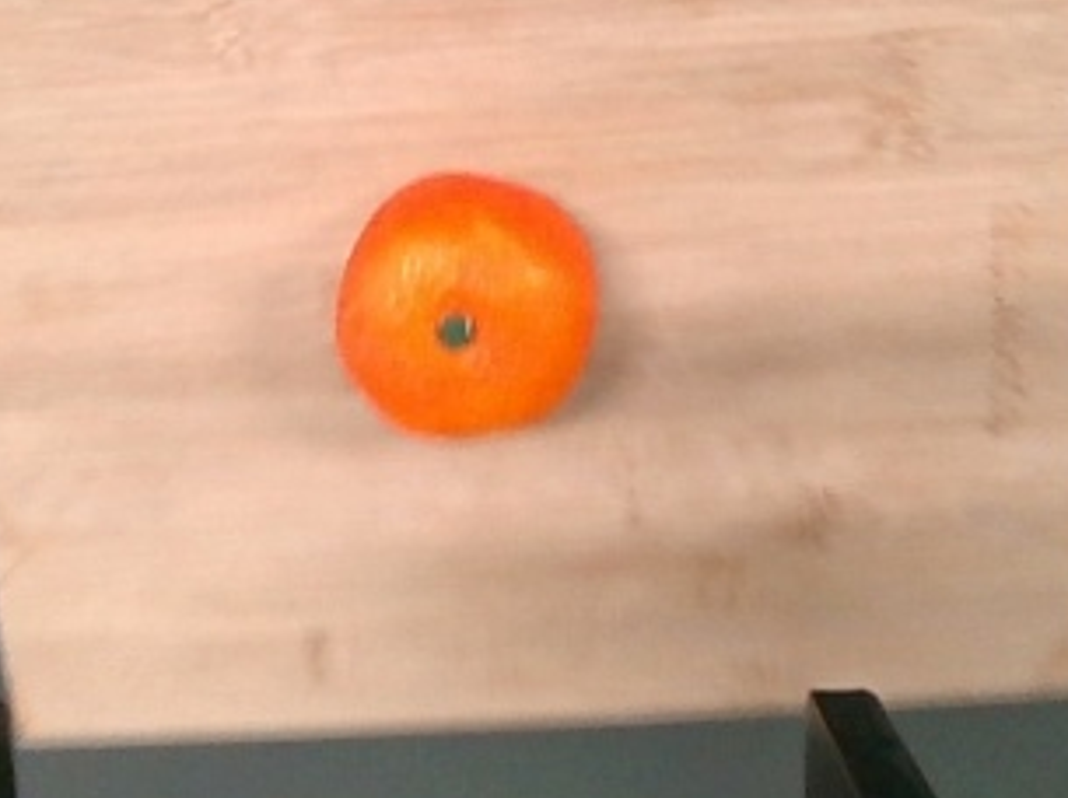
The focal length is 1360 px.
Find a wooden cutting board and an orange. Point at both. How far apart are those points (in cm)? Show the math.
Wooden cutting board: at (814, 117), depth: about 37.2 cm
Orange: at (470, 281), depth: about 33.3 cm
Offset across the image: about 10.3 cm
Depth offset = 37.2 - 33.3 = 3.9 cm
Straight-line distance = sqrt(offset across the image^2 + depth offset^2) = sqrt(10.3^2 + 3.9^2) = 11.0 cm
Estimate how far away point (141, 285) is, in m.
0.388
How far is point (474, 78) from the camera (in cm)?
37.2
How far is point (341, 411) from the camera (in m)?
0.396
